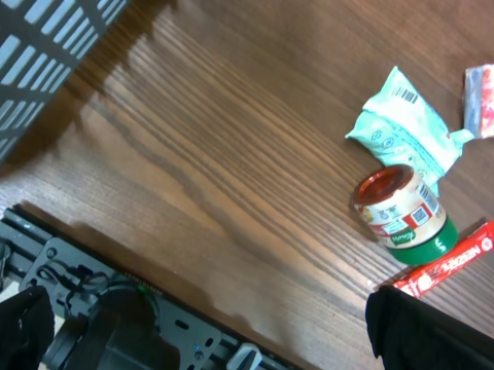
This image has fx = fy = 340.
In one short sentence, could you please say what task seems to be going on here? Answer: A robot seems to be sorting or picking up small grocery items from a table.
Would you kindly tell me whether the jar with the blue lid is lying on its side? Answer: Yes, but its lid is green.
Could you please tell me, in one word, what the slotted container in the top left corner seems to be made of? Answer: Plastic
Is the black rail at (91, 278) less than 38cm away from the gripper tips or not? Yes or no? Answer: yes
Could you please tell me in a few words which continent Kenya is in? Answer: It's in Africa.
